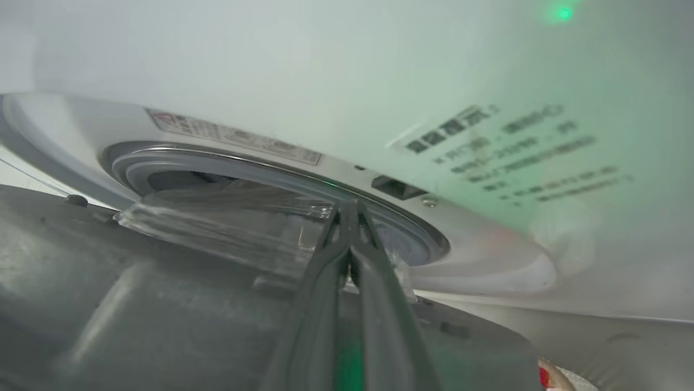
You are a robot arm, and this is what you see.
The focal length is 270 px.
The camera's distance to point (x=619, y=375) comes out to 334 mm.
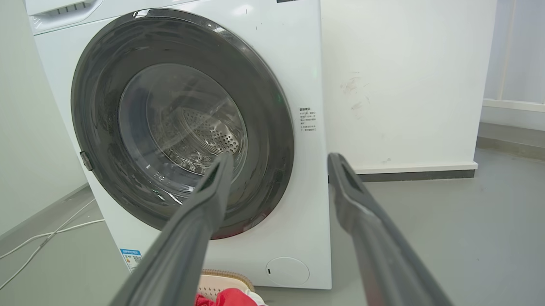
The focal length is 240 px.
The camera's distance to point (x=152, y=147) comes out to 595 mm.
